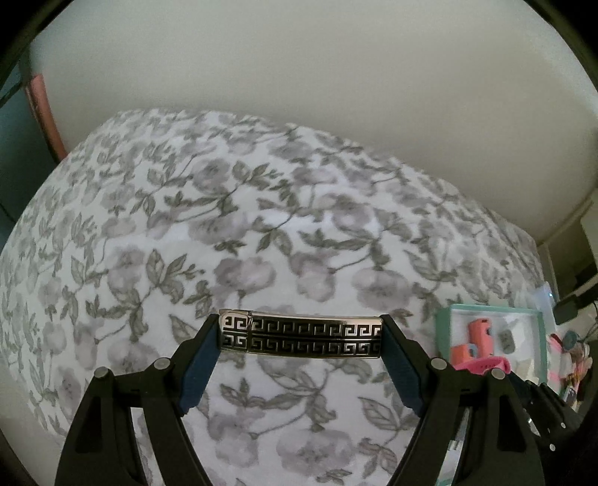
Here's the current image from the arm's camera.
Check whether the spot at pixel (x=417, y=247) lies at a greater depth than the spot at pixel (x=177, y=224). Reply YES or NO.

YES

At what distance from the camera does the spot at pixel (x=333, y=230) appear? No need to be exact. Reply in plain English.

That's 0.29m.

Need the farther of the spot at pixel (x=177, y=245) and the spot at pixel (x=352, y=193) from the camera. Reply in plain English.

The spot at pixel (x=352, y=193).

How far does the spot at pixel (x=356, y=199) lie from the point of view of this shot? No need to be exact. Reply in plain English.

The camera is 0.32m from the spot at pixel (x=356, y=199).

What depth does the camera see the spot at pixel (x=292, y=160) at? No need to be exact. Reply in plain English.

I'd say 0.35m.

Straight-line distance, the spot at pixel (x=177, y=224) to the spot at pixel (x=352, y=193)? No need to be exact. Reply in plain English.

The distance is about 0.24m.

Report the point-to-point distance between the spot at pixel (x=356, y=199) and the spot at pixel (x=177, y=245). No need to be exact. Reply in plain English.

~0.25m

